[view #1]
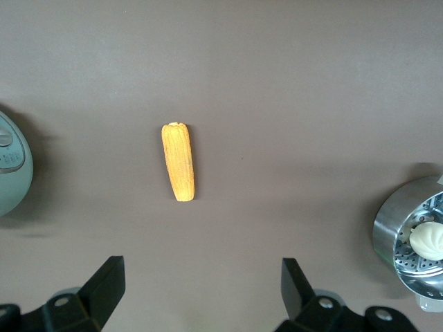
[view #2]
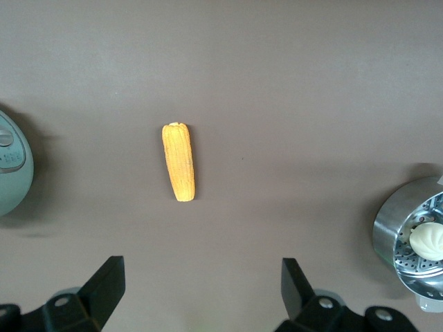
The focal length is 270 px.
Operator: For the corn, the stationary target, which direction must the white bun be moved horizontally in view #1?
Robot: left
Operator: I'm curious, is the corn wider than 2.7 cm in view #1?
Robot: Yes
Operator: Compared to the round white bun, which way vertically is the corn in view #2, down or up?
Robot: up
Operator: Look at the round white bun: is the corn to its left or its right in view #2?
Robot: left
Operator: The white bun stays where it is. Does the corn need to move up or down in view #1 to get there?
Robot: down
